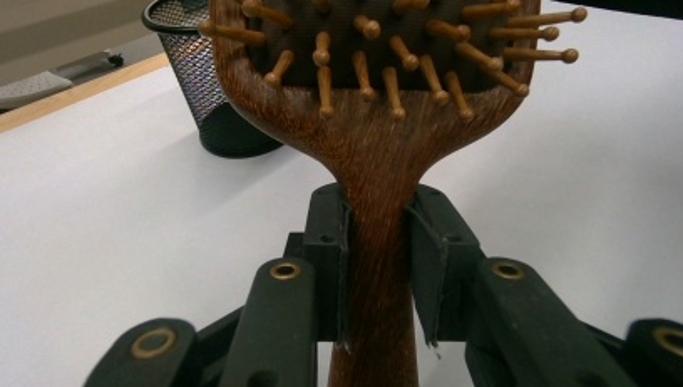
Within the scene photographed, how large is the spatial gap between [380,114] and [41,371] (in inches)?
8.05

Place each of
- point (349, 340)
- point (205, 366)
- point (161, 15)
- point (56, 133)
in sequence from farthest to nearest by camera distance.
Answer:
point (56, 133), point (161, 15), point (349, 340), point (205, 366)

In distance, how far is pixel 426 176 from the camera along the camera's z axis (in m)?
0.243

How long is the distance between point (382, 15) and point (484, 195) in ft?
0.577

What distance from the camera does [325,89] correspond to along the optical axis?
74mm

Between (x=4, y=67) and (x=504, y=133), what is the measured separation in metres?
1.440

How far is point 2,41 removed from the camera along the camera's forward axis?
3.448ft

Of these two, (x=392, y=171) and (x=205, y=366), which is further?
(x=392, y=171)

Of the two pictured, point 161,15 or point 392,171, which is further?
point 161,15

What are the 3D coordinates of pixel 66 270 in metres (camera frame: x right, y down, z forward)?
(-0.163, 0.046, 0.212)

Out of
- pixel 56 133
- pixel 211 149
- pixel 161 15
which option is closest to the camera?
pixel 161 15

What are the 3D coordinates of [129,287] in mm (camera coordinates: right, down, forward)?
(-118, 52, 200)

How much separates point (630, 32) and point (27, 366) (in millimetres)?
536

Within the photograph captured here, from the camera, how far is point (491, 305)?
6.1 cm

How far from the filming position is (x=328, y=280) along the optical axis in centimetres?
7.1

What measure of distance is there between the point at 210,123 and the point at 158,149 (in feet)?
0.199

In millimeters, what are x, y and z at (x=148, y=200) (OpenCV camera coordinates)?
(-134, 5, 249)

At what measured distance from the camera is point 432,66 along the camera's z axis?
78mm

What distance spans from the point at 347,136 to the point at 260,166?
194 mm

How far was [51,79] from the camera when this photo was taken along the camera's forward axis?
155.3 centimetres

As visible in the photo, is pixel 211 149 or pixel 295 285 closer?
pixel 295 285

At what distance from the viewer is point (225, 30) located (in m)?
0.072

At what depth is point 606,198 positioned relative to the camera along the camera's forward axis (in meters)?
0.216
